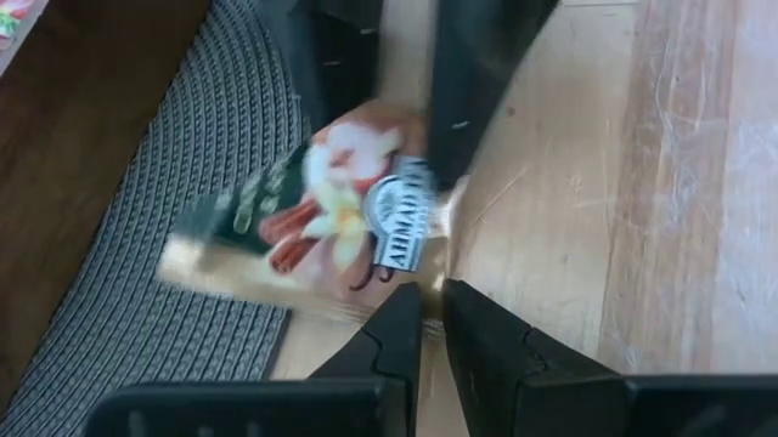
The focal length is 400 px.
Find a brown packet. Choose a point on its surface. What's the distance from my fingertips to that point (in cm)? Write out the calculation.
Where the fingertips would meet: at (428, 291), depth: about 11.0 cm
Brown packet: at (276, 242), depth: about 10.7 cm
Ahead = object depth - fingertip depth = 10.7 - 11.0 = -0.3 cm
Right of the fingertips: about -4.1 cm
Down from the fingertips: about -1.4 cm
Total distance = sqrt(ahead^2 + right^2 + down^2) = sqrt((-0.3)^2 + (-4.1)^2 + (-1.4)^2) = 4.3 cm
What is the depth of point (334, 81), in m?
0.106
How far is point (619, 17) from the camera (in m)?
0.096
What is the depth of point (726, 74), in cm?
8.6
